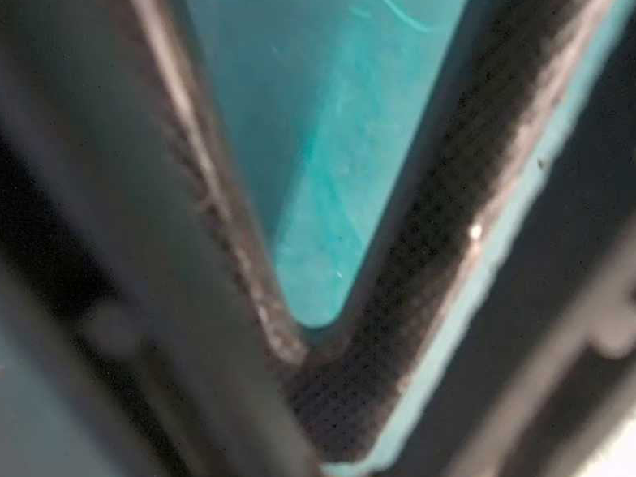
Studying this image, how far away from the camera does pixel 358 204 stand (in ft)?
0.452

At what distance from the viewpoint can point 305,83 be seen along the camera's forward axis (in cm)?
14.7

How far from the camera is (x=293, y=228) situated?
0.452 ft

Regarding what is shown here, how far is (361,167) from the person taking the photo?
0.459ft

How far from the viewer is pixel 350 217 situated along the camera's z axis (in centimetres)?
13.7

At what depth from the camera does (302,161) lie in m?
0.142

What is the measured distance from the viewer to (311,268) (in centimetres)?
13.5

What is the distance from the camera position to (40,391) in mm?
134
